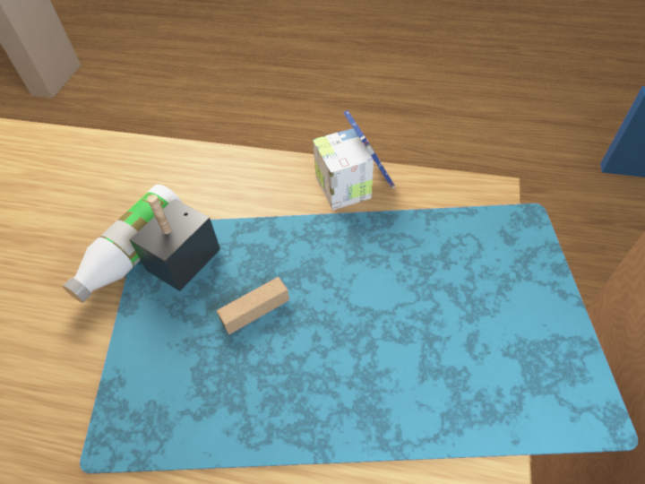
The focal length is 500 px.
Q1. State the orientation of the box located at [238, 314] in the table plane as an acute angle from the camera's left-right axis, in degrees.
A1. about 33 degrees

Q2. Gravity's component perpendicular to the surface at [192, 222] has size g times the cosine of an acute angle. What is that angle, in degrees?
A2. about 0 degrees

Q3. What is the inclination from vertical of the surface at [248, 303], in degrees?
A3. about 90 degrees

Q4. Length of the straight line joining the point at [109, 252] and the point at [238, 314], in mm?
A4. about 173 mm

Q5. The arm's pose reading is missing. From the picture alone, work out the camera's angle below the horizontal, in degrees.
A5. about 52 degrees

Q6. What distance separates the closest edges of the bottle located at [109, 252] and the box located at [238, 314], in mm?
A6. about 131 mm

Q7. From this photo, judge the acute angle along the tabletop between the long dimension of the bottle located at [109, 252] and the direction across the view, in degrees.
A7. about 59 degrees

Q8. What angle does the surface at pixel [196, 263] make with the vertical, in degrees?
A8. about 0 degrees

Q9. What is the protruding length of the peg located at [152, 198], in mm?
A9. about 55 mm

